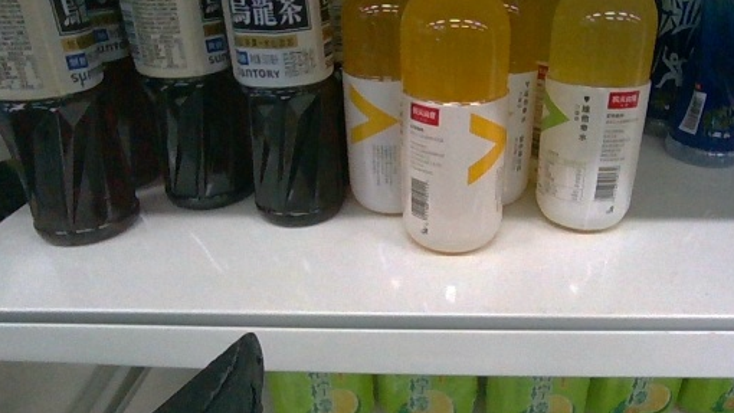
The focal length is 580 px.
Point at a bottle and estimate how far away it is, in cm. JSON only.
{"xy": [596, 98], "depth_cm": 35.2}
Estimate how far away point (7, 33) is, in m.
0.312
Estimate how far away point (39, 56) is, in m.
0.323
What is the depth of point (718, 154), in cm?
49.8
